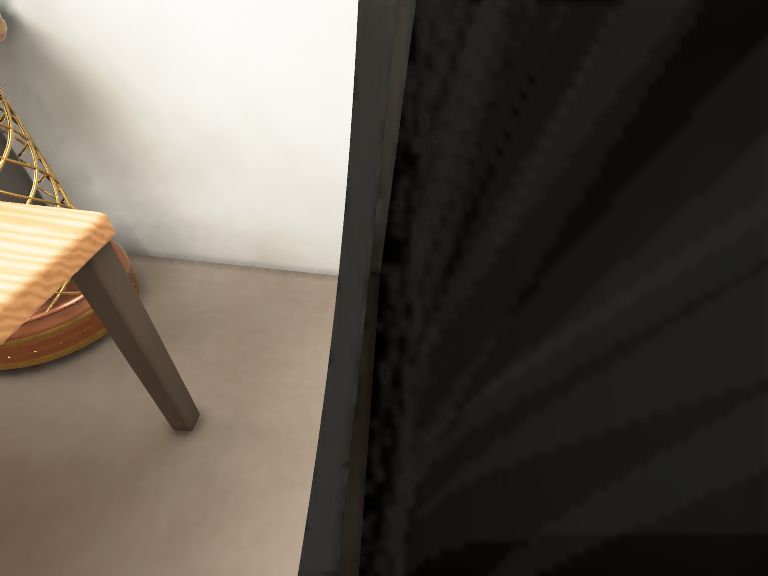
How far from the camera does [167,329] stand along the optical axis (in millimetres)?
1301

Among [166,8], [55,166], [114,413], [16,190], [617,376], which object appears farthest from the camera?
[55,166]

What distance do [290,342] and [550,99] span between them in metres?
1.302

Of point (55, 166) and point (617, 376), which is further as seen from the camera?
point (55, 166)

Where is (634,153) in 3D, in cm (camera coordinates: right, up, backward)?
(4.8, 2.6, -6.8)

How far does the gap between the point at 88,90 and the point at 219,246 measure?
2.116ft

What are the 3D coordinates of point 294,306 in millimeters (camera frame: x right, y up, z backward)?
(-367, -76, -1449)

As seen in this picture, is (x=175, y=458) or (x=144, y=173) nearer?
(x=175, y=458)

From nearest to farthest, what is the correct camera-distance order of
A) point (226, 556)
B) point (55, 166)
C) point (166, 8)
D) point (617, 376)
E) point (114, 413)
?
point (617, 376)
point (226, 556)
point (166, 8)
point (114, 413)
point (55, 166)

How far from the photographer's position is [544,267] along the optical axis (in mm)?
99

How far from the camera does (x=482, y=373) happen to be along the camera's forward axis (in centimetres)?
13.9

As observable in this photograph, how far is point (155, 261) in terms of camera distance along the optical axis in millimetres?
1555

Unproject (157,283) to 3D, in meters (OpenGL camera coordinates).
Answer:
(-0.938, 0.019, -1.462)

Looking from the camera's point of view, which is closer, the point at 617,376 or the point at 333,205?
the point at 617,376

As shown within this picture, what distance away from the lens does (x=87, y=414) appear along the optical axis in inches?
41.37

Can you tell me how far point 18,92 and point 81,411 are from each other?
103.4cm

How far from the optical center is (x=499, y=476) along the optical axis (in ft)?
0.373

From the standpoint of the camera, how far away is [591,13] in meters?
0.088

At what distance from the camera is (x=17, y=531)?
0.839 m

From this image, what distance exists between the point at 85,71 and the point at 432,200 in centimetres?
136.4

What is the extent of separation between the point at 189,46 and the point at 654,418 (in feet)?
4.451

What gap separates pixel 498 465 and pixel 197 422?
1179 millimetres

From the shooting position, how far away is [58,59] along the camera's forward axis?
106.4cm
